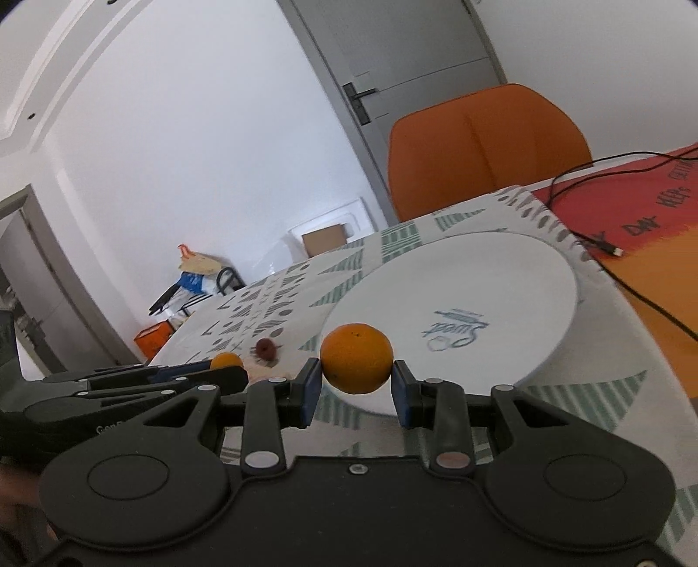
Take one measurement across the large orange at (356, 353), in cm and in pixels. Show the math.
Actual span ≈ 3.1 cm
Endpoints: (356, 323), (356, 393)
Span in pixels = 393 − 323 = 70 px
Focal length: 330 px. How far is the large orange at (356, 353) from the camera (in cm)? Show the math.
Distance = focal length × actual span / span in pixels = 330 × 3.1 / 70 = 14.6 cm
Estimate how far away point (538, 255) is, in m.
0.23
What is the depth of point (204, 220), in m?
1.84
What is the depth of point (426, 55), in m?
1.27
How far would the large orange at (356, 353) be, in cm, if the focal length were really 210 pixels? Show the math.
Distance = focal length × actual span / span in pixels = 210 × 3.1 / 70 = 9.3 cm
